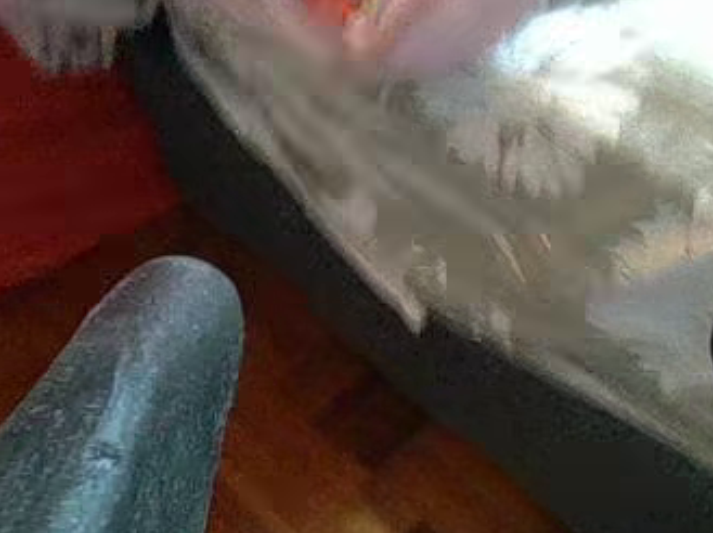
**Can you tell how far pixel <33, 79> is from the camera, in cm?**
Its depth is about 73.3 centimetres.

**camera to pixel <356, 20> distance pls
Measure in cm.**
Close to 39.0 centimetres.

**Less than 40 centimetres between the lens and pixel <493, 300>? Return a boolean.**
false

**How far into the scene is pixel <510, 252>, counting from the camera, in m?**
The camera is 0.438 metres from pixel <510, 252>.

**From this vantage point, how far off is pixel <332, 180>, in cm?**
Roughly 54.5 centimetres from the viewpoint.

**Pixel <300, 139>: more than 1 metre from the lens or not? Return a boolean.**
false

